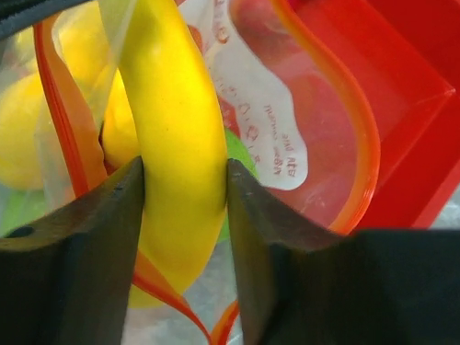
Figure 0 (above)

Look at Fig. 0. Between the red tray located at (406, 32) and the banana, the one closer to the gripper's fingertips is the banana.
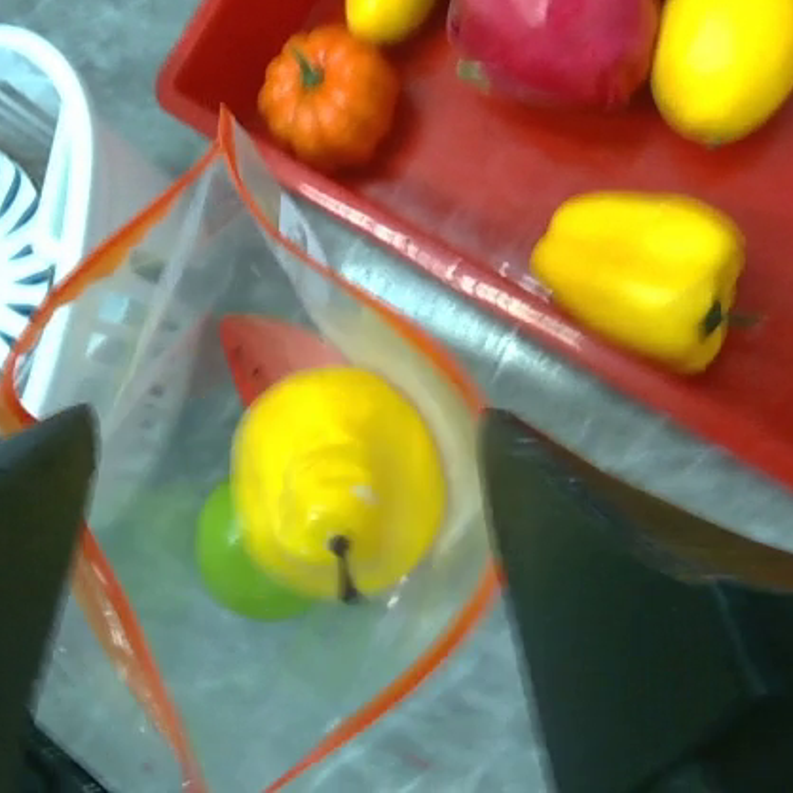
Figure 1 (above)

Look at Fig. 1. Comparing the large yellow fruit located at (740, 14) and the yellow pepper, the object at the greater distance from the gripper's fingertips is the large yellow fruit.
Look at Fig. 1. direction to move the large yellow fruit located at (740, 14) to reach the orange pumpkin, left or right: left
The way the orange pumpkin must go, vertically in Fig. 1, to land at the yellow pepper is down.
